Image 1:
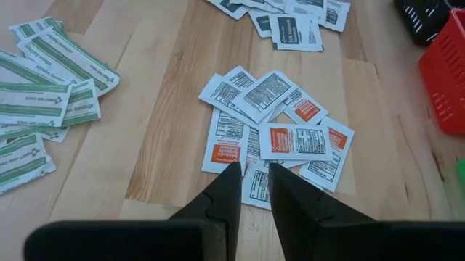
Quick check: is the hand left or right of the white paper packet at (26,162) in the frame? right
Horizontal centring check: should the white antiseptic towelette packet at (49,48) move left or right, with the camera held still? right
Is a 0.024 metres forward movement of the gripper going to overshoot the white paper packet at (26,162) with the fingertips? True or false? false
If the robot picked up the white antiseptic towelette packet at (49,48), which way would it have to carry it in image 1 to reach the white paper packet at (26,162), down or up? down
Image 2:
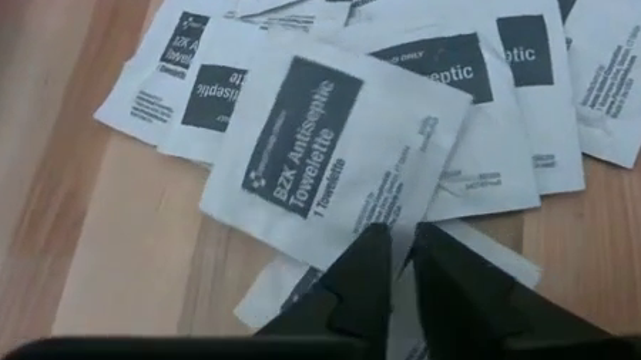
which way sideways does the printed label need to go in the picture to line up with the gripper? right
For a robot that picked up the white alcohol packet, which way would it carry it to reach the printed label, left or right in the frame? left
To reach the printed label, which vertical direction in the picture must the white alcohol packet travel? down
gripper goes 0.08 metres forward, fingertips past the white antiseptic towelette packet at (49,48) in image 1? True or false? false
